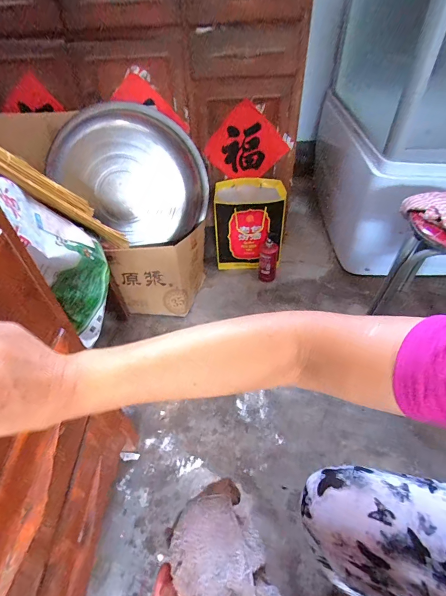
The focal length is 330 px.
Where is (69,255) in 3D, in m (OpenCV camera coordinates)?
(-0.291, -0.080, 0.618)

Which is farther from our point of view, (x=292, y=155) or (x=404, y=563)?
(x=292, y=155)

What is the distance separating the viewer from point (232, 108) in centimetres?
106.3

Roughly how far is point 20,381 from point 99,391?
66 mm

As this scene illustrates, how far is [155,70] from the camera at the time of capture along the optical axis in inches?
38.13

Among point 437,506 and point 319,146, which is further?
point 319,146

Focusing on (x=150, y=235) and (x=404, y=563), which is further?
(x=150, y=235)

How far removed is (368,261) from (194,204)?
0.695 m

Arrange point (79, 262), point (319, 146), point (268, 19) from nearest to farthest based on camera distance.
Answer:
point (79, 262)
point (268, 19)
point (319, 146)

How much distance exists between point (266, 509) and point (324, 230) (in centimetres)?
97.3

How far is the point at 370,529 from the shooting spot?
39.9 centimetres

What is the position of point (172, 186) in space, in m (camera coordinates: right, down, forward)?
(-0.160, -0.351, 1.028)

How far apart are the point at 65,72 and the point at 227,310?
0.917 m

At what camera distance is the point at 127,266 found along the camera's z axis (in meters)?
1.061

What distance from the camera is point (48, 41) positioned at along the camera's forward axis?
3.004 feet

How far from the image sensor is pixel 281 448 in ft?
2.889

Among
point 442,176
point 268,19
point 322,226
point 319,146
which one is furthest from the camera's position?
point 319,146

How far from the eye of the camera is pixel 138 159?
97.7 cm

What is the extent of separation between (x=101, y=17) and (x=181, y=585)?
120.1 cm

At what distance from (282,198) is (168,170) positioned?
1.335 ft

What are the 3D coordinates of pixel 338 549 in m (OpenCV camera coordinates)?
(0.147, 0.319, 0.415)

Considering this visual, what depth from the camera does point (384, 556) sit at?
15.49 inches

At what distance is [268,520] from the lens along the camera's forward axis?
0.772 meters
